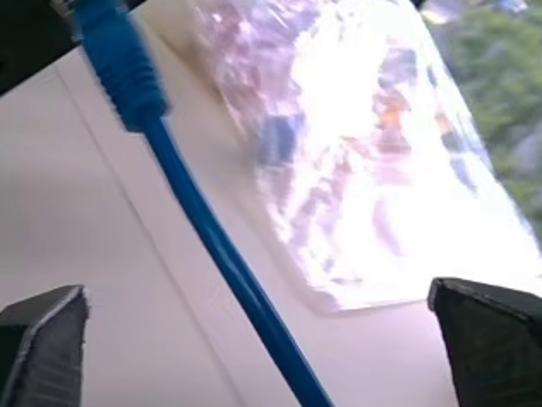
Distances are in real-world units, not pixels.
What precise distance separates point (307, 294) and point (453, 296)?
0.295m

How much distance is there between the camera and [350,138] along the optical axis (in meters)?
0.499

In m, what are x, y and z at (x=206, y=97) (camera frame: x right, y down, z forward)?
(-0.045, -0.072, 0.476)

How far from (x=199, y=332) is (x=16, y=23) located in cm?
20.7

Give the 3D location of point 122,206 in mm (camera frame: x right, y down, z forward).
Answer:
(-82, 2, 370)

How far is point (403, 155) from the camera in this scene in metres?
0.514

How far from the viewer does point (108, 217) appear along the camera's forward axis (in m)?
0.353

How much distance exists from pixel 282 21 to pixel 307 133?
0.095 m

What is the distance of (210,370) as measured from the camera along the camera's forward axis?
300 mm

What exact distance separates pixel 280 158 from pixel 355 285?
0.330 feet

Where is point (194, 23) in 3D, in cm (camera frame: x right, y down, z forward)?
(-5.5, -12.6, 49.0)

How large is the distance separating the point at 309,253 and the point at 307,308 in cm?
4.6

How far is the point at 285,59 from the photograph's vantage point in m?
0.501

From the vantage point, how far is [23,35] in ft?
0.462

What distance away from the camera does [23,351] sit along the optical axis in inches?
2.79

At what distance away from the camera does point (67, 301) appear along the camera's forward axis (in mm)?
89

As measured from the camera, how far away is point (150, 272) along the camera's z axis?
336mm

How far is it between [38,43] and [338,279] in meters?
0.296
